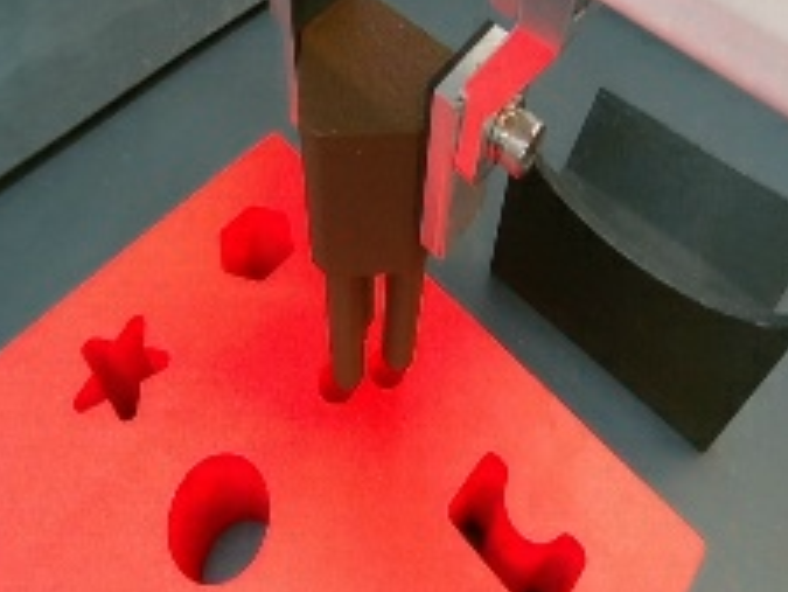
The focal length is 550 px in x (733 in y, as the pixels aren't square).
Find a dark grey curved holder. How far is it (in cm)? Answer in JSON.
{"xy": [684, 257], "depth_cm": 29.4}
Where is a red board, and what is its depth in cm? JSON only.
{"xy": [61, 541], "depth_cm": 18.6}
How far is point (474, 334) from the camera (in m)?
0.222
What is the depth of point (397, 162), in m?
0.124
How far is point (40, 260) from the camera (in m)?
0.313
